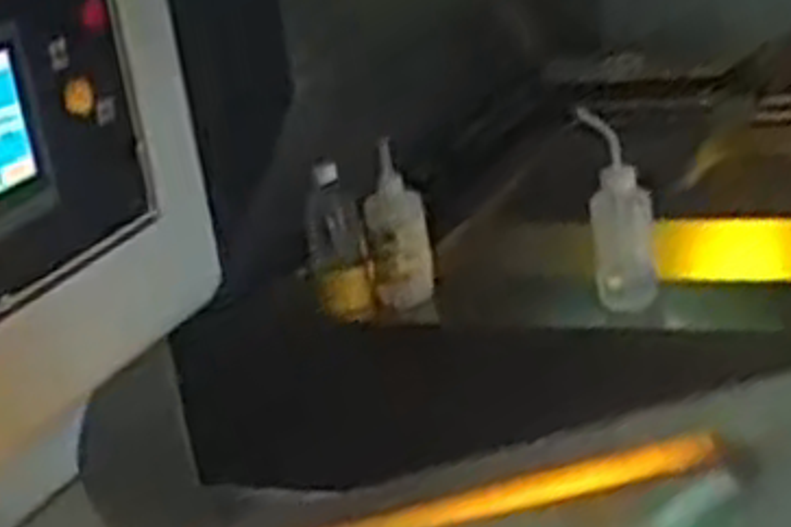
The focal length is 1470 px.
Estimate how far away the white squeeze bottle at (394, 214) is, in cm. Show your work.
Edge pixels: (382, 138), (410, 309)
True size ≈ 23.3 cm
Size in the image = √((410 − 382)² + (309 − 138)²) = 173 px
Distance = focal length × true size ÷ size in the image = 1470 × 23.3 ÷ 173 = 198.0 cm
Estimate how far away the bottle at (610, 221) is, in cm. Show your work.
Edge pixels: (595, 113), (622, 312)
True size ≈ 25.5 cm
Size in the image = √((622 − 595)² + (312 − 113)²) = 201 px
Distance = focal length × true size ÷ size in the image = 1470 × 25.5 ÷ 201 = 186.5 cm
